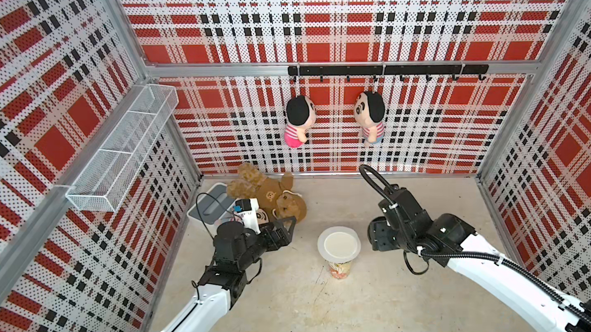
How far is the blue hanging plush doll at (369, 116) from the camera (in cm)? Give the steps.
Real size ≈ 15.7 cm
Edge pixels: (369, 90), (369, 141)
Size in the image = 141 − 90 = 51 px
Focal length ≈ 300 px
Depth = focal length × real size ÷ size in the image = 300 × 15.7 ÷ 51 = 92.4 cm
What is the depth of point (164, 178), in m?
1.050
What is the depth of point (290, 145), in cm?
103.5
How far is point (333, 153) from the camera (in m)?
1.231
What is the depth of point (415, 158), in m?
1.250
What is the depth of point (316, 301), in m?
0.906
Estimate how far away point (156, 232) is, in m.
1.003
